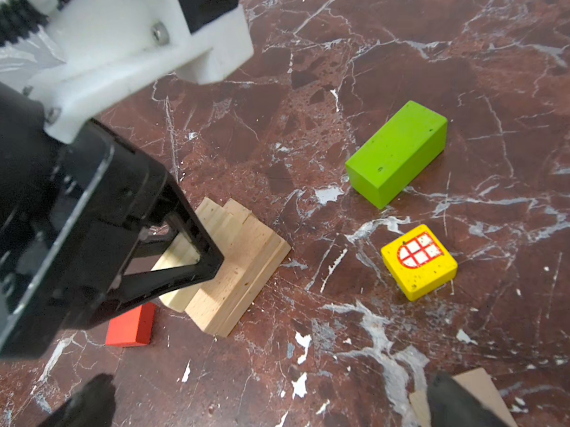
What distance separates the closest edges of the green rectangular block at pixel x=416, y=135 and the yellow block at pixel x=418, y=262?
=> 1.1 inches
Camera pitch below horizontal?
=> 55°
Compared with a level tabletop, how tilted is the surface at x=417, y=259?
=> 2°
